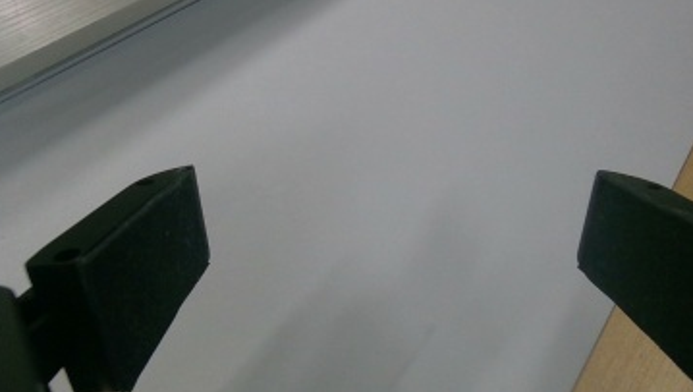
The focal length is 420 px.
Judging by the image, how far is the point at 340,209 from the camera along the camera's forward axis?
16.4cm

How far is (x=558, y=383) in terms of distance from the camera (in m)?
0.128

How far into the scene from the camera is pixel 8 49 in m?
0.195

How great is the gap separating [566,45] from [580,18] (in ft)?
0.094

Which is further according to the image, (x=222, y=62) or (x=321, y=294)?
(x=222, y=62)

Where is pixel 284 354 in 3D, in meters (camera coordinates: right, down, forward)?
(-0.020, 0.050, 0.134)

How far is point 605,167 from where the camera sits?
0.175 metres

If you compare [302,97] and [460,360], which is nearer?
[460,360]

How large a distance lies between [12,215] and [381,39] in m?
0.181

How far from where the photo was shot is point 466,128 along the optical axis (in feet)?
0.616

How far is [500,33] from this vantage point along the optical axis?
0.742 feet

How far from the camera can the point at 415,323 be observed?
0.139 metres

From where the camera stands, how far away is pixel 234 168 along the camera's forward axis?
0.576 feet

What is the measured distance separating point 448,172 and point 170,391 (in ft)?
0.416

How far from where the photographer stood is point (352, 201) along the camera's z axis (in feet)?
0.545

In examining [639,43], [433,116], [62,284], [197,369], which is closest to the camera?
[62,284]

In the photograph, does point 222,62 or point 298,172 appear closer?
point 298,172

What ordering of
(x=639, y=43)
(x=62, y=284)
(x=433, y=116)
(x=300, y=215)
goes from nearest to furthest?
(x=62, y=284) → (x=300, y=215) → (x=433, y=116) → (x=639, y=43)

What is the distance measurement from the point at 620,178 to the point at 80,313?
0.334 ft

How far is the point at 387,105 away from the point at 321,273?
88 mm

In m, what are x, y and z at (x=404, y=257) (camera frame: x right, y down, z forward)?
(0.021, 0.023, 0.152)

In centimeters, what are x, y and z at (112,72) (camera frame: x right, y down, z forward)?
(-11.3, -6.0, 20.8)
